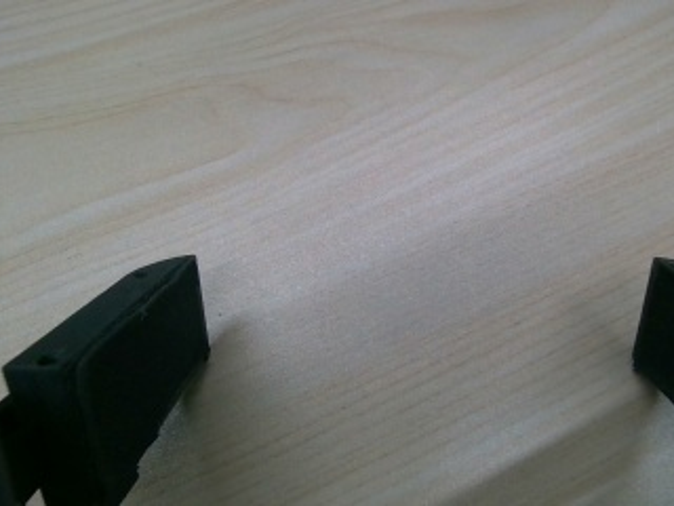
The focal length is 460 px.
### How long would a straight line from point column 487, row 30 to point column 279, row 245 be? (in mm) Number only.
95

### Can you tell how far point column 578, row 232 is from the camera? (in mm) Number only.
106

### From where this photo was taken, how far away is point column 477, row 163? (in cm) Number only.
11.7

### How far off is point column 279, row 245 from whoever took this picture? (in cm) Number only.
11.1

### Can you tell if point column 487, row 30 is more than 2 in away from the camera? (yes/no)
yes

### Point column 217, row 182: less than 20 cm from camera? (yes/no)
yes

